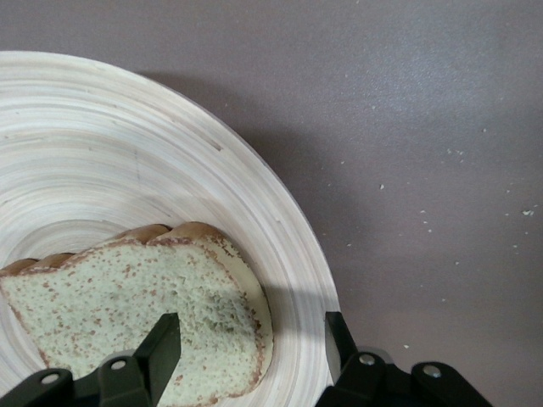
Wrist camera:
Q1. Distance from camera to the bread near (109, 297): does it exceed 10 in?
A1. no

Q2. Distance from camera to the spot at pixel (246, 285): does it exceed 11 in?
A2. no

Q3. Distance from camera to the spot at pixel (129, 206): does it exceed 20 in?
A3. no

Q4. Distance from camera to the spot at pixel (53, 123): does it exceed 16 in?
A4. no

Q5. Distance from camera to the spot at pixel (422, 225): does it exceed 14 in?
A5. no

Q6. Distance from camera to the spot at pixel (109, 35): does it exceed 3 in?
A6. yes

